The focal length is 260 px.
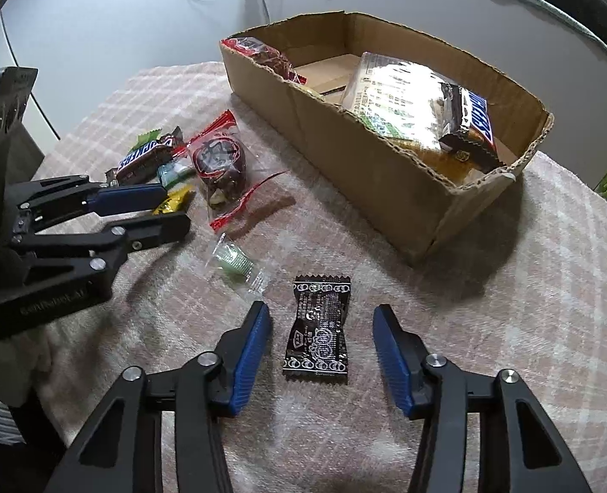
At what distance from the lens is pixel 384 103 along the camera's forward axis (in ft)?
0.458

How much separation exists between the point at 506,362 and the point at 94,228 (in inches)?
11.76

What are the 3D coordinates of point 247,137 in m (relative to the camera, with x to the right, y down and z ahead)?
(-0.046, -0.087, 0.197)

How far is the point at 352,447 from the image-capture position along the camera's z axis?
0.300ft

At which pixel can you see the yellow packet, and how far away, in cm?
(173, 199), 16.6 cm

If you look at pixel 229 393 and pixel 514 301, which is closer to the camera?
pixel 229 393

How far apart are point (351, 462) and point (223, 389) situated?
7.4cm

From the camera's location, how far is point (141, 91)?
11.46 inches

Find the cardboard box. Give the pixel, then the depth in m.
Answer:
(359, 173), 0.123 m

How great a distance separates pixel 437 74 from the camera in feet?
0.508

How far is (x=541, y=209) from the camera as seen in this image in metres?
0.143

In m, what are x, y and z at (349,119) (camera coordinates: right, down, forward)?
(0.019, -0.053, 0.100)

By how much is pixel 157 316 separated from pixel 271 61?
20.7 centimetres

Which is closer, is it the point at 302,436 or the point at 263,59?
the point at 302,436

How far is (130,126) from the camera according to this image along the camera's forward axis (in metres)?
0.239

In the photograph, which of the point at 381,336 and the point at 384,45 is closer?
the point at 381,336

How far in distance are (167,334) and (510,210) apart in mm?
234

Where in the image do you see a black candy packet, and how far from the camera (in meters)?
[318,335], 0.115 meters

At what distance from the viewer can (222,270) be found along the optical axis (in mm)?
142

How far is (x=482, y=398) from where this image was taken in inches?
2.28
